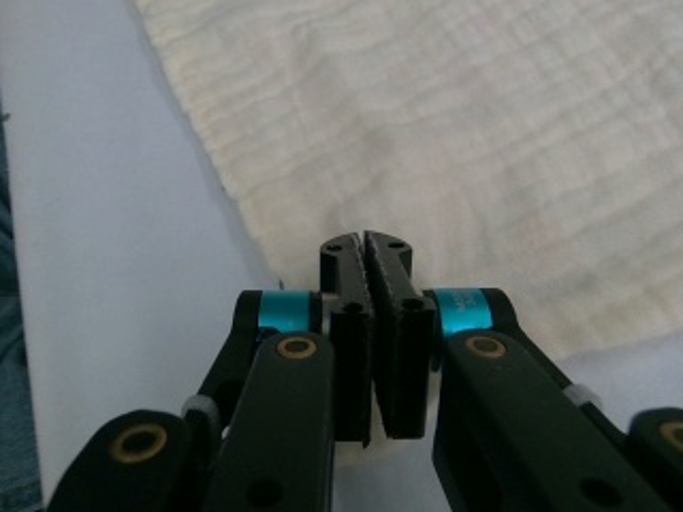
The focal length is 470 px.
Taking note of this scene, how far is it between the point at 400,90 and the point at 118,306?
100mm

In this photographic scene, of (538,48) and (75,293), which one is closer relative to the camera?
(75,293)

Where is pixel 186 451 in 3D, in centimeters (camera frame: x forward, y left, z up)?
(5.3, 1.8, -2.3)

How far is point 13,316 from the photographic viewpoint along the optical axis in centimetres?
23.5

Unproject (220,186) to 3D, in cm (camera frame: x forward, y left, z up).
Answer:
(13.0, 3.4, 2.0)

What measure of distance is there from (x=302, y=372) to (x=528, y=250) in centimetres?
7.5

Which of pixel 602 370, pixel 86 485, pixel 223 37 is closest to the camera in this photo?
pixel 86 485

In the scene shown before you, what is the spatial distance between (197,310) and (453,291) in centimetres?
6.4

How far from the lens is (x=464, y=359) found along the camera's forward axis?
0.068 m

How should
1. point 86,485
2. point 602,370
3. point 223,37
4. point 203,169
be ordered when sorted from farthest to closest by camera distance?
1. point 223,37
2. point 203,169
3. point 602,370
4. point 86,485

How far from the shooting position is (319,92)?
141mm

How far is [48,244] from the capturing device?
0.126m

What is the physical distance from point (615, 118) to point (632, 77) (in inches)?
0.62

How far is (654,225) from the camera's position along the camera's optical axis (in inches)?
4.60

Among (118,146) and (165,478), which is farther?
(118,146)

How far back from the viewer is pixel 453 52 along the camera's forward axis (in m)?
0.144

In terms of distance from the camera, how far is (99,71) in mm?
152

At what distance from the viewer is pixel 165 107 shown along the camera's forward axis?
0.143m

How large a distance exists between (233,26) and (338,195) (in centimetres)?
7.8

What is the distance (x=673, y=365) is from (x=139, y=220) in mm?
134

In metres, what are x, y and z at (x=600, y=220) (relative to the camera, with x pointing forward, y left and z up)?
(0.118, -0.064, 0.009)

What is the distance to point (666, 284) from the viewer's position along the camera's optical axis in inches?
4.36

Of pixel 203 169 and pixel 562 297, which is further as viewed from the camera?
pixel 203 169
